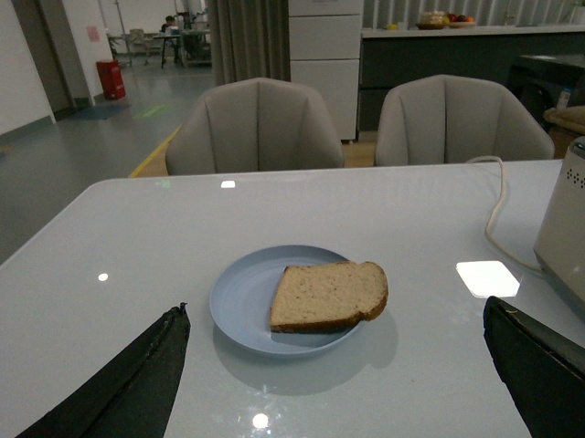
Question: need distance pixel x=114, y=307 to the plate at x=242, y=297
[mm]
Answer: 172

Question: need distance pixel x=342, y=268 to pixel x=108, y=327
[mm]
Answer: 301

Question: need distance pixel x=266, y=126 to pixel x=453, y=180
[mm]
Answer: 509

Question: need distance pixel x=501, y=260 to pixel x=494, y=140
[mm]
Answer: 602

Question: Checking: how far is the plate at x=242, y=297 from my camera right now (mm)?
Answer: 471

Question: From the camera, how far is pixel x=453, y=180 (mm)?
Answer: 798

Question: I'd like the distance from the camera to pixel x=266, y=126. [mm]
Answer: 1013

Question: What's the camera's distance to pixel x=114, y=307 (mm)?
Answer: 481

